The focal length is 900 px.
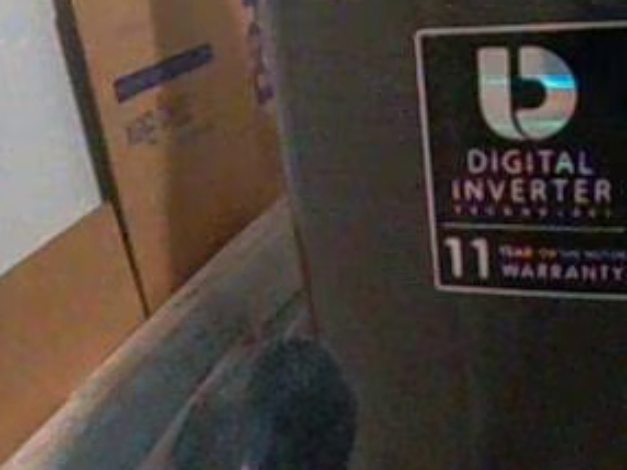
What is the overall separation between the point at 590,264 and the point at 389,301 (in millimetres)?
56

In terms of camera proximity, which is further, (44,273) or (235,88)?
(235,88)

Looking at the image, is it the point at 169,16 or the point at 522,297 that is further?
the point at 169,16

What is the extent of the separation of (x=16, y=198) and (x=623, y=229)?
1.658 ft

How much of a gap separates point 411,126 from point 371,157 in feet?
0.046

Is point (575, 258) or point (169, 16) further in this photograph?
point (169, 16)

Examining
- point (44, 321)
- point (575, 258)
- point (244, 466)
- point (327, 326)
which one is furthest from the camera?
point (44, 321)

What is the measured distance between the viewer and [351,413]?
0.322 feet

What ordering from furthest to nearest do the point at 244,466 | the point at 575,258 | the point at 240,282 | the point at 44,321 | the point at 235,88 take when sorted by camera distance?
1. the point at 235,88
2. the point at 240,282
3. the point at 44,321
4. the point at 575,258
5. the point at 244,466

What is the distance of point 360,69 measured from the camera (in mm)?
214

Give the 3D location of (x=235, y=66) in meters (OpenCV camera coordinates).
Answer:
(-0.077, -0.173, 0.953)

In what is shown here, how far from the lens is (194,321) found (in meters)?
0.733

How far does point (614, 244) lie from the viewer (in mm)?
203

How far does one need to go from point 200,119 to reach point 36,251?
27.9cm

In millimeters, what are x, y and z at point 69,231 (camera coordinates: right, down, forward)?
(-176, -1, 678)

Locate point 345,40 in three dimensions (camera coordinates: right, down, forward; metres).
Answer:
(0.008, -0.046, 0.213)

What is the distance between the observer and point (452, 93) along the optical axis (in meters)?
0.205

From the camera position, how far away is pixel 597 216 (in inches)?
7.95

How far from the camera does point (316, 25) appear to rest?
21.6 centimetres

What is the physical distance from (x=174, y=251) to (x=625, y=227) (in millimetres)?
635

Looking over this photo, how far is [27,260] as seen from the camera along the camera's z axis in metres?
0.629

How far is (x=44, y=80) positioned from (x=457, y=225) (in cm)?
52.2

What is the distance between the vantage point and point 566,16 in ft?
0.618
